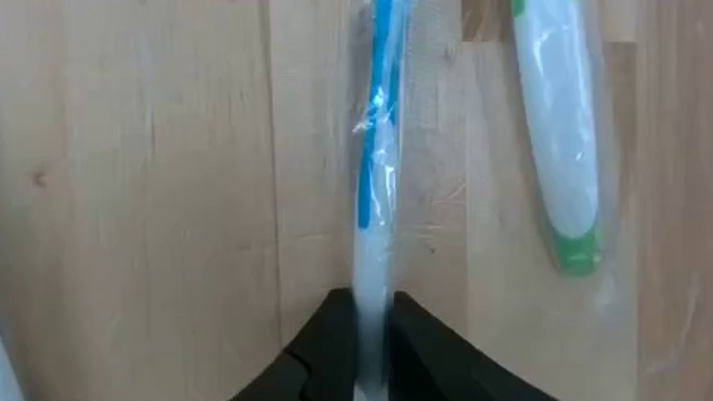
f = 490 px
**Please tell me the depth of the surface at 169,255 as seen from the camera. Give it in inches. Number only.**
3.6

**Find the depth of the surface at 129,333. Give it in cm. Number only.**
9.0

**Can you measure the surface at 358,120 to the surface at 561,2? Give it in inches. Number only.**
1.8

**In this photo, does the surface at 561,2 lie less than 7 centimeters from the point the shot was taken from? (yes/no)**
No

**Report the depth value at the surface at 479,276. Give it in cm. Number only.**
10.4

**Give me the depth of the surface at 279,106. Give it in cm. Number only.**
9.5

